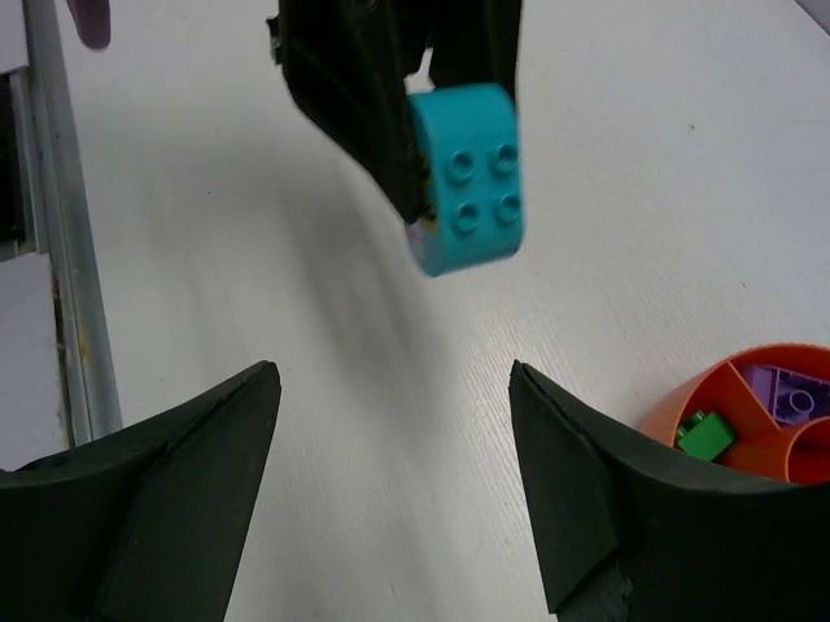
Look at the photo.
<question>Tell me how wide the teal lego at (464, 123) is. Use metres. Answer in JSON.</question>
<answer>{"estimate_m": 0.032}</answer>
<question>Compute the real length of the teal lego at (464, 123). Use metres. Answer in JSON.</question>
<answer>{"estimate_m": 0.059}</answer>
<question>How distant is the teal lego at (464, 123) from the purple lego at (796, 398)? Use metres. Answer in JSON.</question>
<answer>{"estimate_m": 0.262}</answer>
<question>Which sits in front relative to the camera, the purple lego at (796, 398) or the teal lego at (464, 123)? Answer in JSON.</question>
<answer>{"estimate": "teal lego"}</answer>
